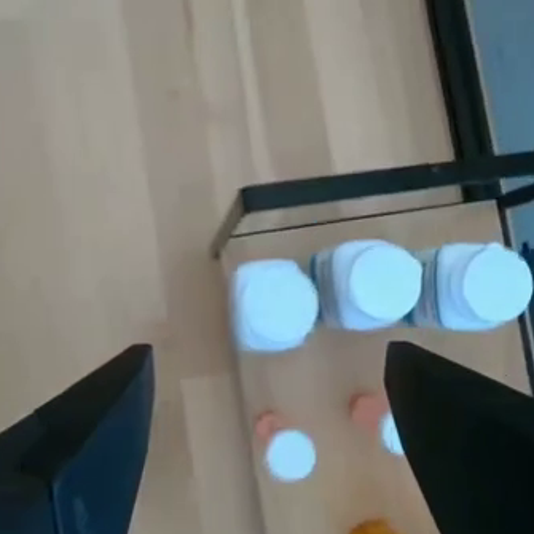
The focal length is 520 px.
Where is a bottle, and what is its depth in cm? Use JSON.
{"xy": [477, 278], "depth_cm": 26.8}
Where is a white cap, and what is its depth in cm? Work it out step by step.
Location: (290, 455)
Opposite edges: (290, 429), (290, 482)
Size in the image = 482 - 429 = 53 px
Physical size ≈ 2.8 cm
Distance = focal length · physical size / size in the image = 520 · 2.8 / 53 = 27.5 cm
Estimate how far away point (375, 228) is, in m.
0.350
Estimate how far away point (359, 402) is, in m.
0.338
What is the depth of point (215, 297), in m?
0.384
